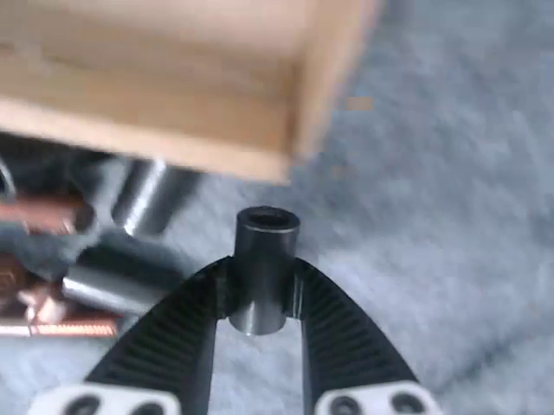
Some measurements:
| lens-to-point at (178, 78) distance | 11 centimeters. |
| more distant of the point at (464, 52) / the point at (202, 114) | The point at (464, 52). |
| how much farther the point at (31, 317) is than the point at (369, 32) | 3 centimeters. |
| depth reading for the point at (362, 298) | 14 centimeters. |
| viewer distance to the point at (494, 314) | 14 centimeters. |
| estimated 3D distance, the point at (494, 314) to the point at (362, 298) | 5 centimeters. |
